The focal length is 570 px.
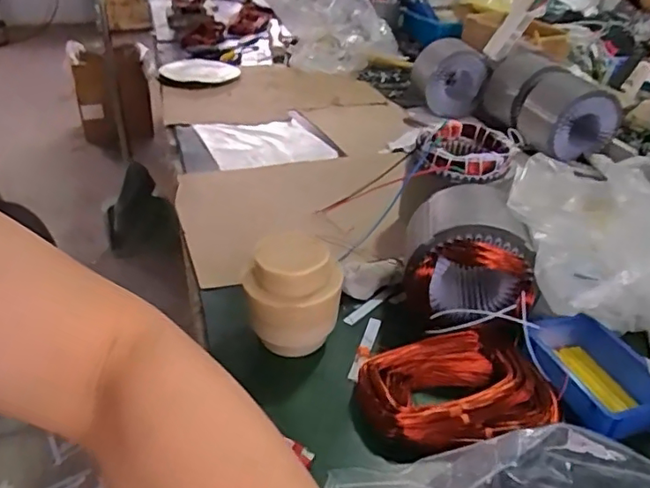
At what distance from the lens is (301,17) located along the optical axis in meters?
1.975

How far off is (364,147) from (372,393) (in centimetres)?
82.5

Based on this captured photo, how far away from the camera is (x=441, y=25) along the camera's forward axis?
194.0 centimetres

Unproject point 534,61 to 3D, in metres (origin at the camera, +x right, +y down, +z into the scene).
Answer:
(0.484, -0.422, 1.376)

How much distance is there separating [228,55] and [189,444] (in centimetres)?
175.8

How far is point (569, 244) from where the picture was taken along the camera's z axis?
28.51 inches

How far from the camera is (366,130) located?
1426 mm

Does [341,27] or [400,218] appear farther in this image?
[341,27]

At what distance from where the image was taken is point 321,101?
1.529 meters

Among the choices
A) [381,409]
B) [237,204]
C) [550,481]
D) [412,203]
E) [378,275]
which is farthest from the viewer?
[237,204]

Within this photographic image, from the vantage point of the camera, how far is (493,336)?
70.6cm

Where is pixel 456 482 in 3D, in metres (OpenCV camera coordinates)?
(0.108, 0.196, 0.473)

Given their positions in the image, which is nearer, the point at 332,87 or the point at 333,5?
the point at 332,87

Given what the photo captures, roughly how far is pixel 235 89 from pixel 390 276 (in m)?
0.949

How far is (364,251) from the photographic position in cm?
94.5

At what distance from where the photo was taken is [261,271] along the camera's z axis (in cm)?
64.8

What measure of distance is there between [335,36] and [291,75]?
9.79 inches

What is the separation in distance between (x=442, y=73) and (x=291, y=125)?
42.6 centimetres

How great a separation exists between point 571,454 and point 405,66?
148.4 cm

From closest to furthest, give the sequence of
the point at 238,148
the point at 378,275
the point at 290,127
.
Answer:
the point at 378,275, the point at 238,148, the point at 290,127

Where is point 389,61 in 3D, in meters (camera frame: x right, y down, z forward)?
(0.195, -0.558, 1.792)

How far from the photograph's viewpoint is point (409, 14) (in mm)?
2049

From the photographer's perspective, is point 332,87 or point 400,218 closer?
point 400,218
